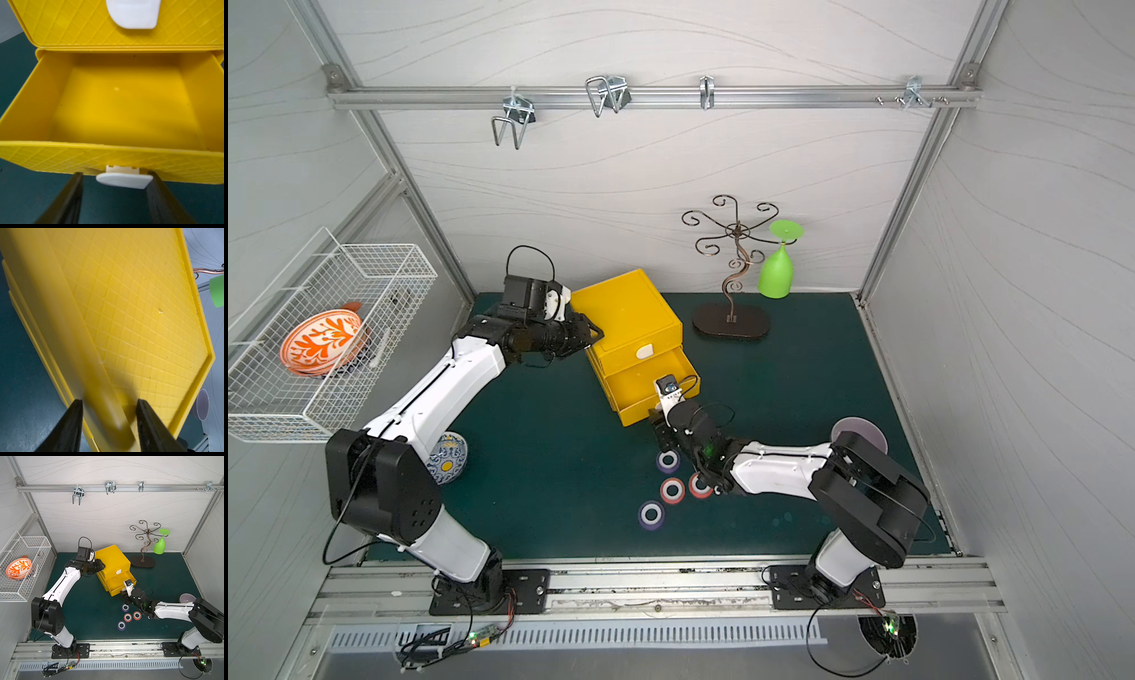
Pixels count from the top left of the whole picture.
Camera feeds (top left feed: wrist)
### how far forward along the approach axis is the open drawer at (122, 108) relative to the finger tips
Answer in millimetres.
91 millimetres.

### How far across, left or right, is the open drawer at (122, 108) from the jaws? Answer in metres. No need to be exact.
My estimate is 0.01 metres to the right.

